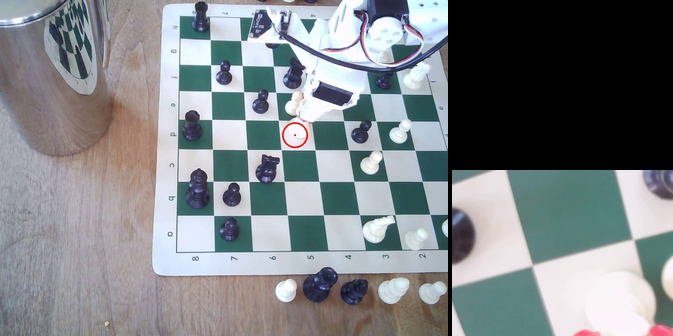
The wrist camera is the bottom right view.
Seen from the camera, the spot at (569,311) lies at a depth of 14.7 centimeters.
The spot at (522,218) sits 14.2 centimeters from the camera.
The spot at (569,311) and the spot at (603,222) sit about 3.5 centimeters from each other.
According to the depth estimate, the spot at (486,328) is 15.3 centimeters from the camera.
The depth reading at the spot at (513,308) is 15.0 centimeters.
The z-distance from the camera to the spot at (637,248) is 13.9 centimeters.
